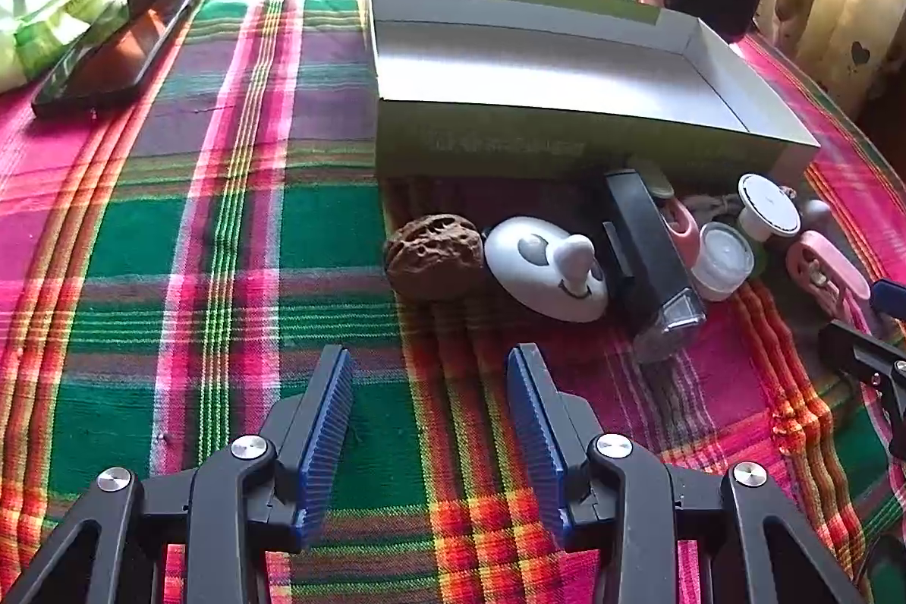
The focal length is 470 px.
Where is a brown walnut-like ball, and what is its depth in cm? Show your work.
Location: (435, 254)
Endpoints: (383, 257), (482, 257)
Apparent span = 482 - 383 = 99 px
True span ~ 2.9 cm
Depth = focal length * true span / apparent span = 470 * 2.9 / 99 = 13.8 cm
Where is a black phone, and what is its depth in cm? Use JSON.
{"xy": [98, 73], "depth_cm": 20.3}
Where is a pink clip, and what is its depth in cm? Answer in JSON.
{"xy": [684, 231], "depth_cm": 15.7}
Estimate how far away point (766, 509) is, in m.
0.053
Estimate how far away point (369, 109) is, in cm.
20.6
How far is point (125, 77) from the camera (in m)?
0.199
